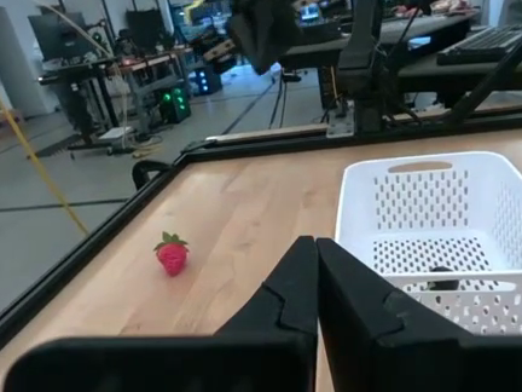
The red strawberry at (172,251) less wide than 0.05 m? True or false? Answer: True.
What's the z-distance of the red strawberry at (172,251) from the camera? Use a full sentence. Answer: The red strawberry at (172,251) sits 416 mm from the camera.
